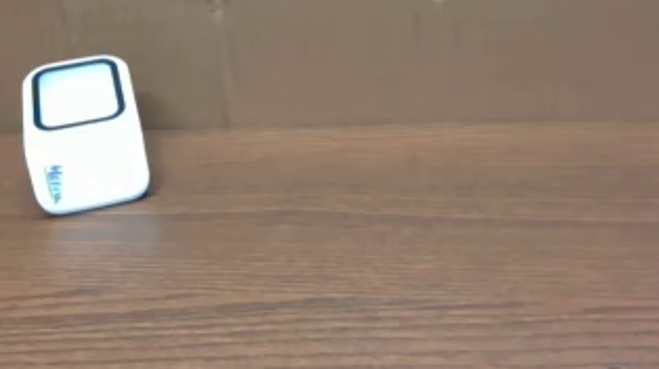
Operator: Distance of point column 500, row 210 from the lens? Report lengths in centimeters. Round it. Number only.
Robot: 49
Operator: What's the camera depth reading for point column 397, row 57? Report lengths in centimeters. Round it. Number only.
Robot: 61
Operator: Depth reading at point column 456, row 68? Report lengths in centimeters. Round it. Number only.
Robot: 61
